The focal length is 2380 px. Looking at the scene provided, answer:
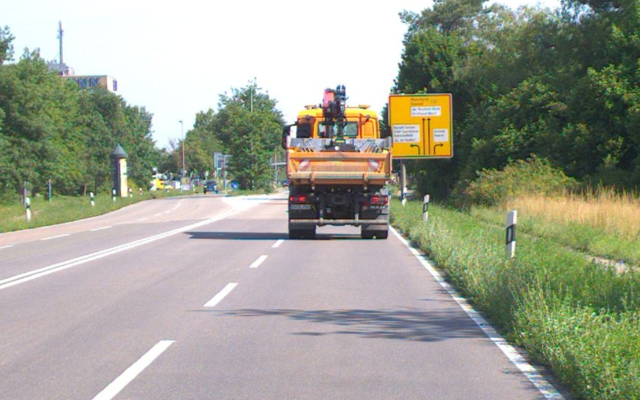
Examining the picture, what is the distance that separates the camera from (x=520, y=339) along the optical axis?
22148 millimetres

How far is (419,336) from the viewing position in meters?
22.7

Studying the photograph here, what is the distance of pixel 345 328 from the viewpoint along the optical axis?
942 inches

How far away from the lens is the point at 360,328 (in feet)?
78.6

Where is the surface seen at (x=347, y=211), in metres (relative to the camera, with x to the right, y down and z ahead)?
(0.67, 0.27, 57.67)

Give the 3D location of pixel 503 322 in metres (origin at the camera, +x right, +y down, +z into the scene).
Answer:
(1.92, 1.28, 24.88)

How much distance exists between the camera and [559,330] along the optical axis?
812 inches

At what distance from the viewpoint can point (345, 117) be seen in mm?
62386

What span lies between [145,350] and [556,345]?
11.9 feet

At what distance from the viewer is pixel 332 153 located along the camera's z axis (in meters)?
56.8

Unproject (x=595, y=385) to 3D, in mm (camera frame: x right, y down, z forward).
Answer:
(1896, 1268, 16304)

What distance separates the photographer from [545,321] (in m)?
21.5

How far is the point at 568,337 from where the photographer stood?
18.2 metres
